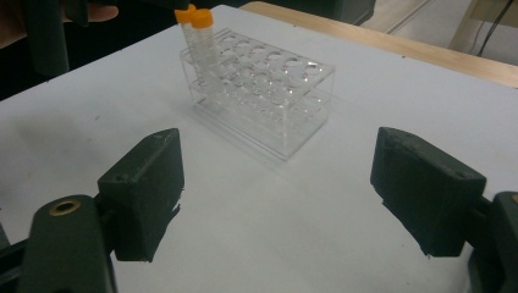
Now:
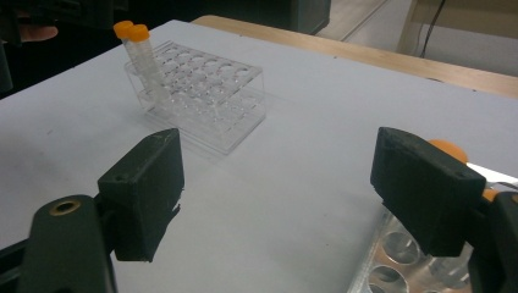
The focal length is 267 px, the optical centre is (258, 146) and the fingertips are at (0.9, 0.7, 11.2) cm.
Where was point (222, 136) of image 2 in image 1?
[283, 139]
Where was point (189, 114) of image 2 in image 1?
[246, 111]
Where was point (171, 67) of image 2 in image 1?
[230, 58]
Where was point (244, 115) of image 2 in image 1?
[308, 118]
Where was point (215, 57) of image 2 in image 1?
[279, 50]
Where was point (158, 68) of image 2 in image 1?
[216, 59]
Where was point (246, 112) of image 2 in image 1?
[310, 115]
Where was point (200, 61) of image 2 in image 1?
[263, 54]
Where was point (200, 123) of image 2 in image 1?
[258, 123]
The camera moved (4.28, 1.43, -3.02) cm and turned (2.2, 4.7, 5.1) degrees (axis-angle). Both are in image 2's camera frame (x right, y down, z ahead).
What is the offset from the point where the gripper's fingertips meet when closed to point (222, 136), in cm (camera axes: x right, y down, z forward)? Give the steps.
Match in image 1: (283, 139)
Lens distortion: small
Without the rotation = (283, 139) rotated by (-2.2, -4.7, -5.1) degrees = (261, 148)
Shift in x = 261 - 222 = 39 px
Pixels from centre = 261 - 258 = 3 px
Depth = (focal length * move right - pixels from centre * move ahead) / shift = (267 * 4.28 - 3 * (-3.02)) / 39 = (1142.76 - (-9.06)) / 39 = 1151.82 / 39 = 29.5 cm
Right of the camera = (x - centre x) * depth / focal length = (222 - 258) * 29.5 / 267 = -4.0 cm
Down from the camera = (y - centre y) * depth / focal length = (136 - 146) * 29.5 / 267 = -1.1 cm
From the fingertips = (right, down, depth) - fingertips = (-4.0, -1.1, 29.5) - (0.9, 0.7, 11.2) = (-4.9, -1.8, 18.3) cm
Between the fingers? no
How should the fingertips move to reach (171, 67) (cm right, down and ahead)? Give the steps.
Match in image 1: (230, 58)
Lens distortion: small
Without the rotation = (230, 58) rotated by (-2.2, -4.7, -5.1) degrees = (201, 72)
Shift in x = 201 - 171 = 30 px
Pixels from centre = 201 - 258 = -57 px
Depth = (focal length * move right - pixels from centre * move ahead) / shift = (267 * 4.28 - (-57) * (-3.02)) / 30 = (1142.76 - 172.14) / 30 = 970.62 / 30 = 32.4 cm
Right of the camera = (x - centre x) * depth / focal length = (171 - 258) * 32.4 / 267 = -10.6 cm
Down from the camera = (y - centre y) * depth / focal length = (67 - 146) * 32.4 / 267 = -9.6 cm
From the fingertips = (right, down, depth) - fingertips = (-10.6, -9.6, 32.4) - (0.9, 0.7, 11.2) = (-11.5, -10.3, 21.2) cm
Between the fingers? no
